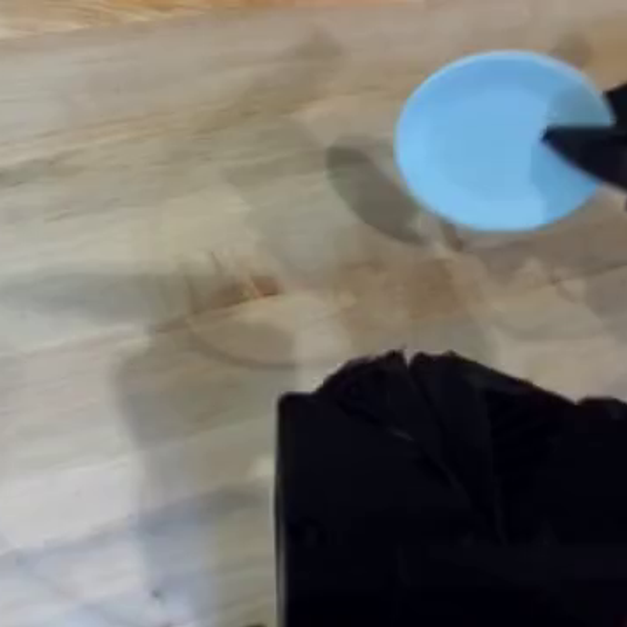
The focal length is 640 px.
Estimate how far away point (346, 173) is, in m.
0.52
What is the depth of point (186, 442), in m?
0.49
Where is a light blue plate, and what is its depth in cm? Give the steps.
Location: (482, 172)
Edges: (478, 229), (522, 51)
Size in the image = √((522 − 478)² + (229 − 51)²) = 183 px
Actual size ≈ 9.9 cm
Depth = focal length × actual size ÷ size in the image = 640 × 9.9 ÷ 183 = 34.6 cm
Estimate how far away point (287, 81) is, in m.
0.51
